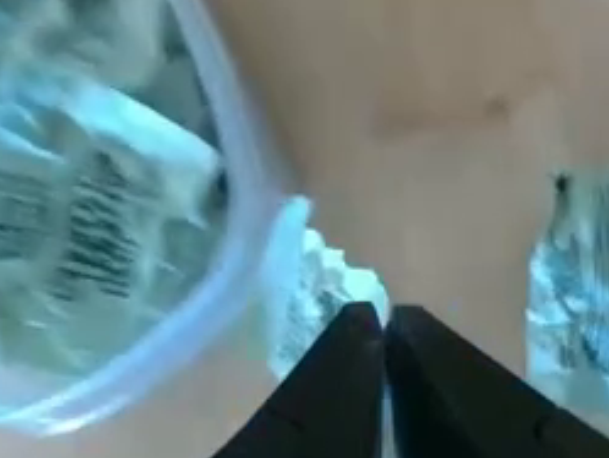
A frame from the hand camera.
In camera coordinates, the surface at column 353, row 260 has a depth of 186 millimeters.
Relative to the camera, the surface at column 302, row 148 sits at a depth of 193 millimeters.
The segment joining the surface at column 336, row 101 and the surface at column 302, row 148 has a length of 14 millimeters.
The z-distance from the camera to the surface at column 15, row 312 is 172 millimeters.
The range from the camera to the surface at column 25, row 368 is 171 millimeters.
